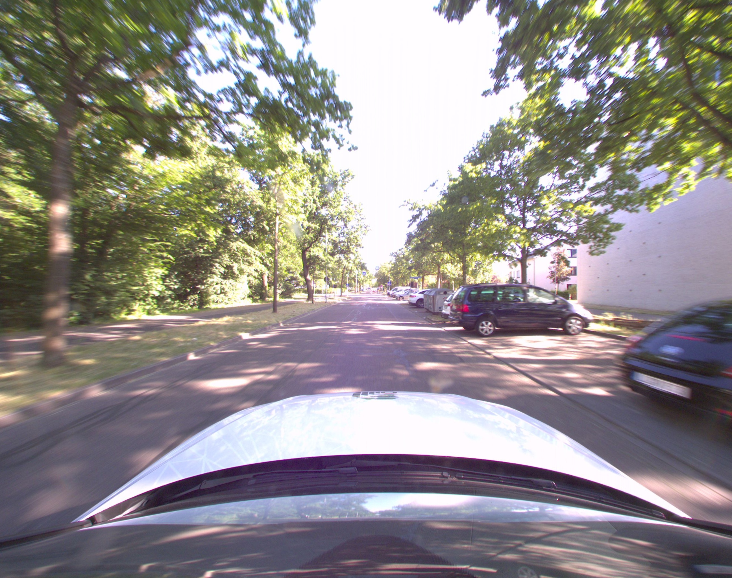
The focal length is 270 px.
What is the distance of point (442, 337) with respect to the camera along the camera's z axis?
884 cm

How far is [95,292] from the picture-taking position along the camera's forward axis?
11.3m

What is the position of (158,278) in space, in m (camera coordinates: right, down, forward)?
(-12.17, -0.50, 15.70)

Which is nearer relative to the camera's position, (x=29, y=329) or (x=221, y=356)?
(x=221, y=356)

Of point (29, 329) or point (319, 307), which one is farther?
point (319, 307)

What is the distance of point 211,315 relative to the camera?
15.8 m

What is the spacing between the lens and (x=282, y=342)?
859 cm

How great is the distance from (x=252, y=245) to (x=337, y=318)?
1497cm

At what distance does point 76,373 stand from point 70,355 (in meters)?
0.90

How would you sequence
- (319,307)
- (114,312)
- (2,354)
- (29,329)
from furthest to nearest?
(319,307), (114,312), (29,329), (2,354)

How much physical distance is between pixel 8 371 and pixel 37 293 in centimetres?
832

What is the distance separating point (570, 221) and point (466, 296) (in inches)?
380

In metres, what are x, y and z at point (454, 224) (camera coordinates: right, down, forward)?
(4.67, -3.47, 15.31)

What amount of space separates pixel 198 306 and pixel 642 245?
34.5m

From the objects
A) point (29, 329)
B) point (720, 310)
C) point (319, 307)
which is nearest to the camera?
point (720, 310)

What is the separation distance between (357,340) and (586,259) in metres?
29.1

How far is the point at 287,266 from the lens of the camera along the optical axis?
148 feet

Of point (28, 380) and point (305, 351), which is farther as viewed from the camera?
point (305, 351)

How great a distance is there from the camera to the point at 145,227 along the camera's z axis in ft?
35.5

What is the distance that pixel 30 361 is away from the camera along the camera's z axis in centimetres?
565

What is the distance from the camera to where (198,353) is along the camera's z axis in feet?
24.0

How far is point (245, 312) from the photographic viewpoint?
17.0 metres

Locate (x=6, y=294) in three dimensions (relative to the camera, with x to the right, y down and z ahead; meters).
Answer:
(-13.75, 0.27, 10.32)
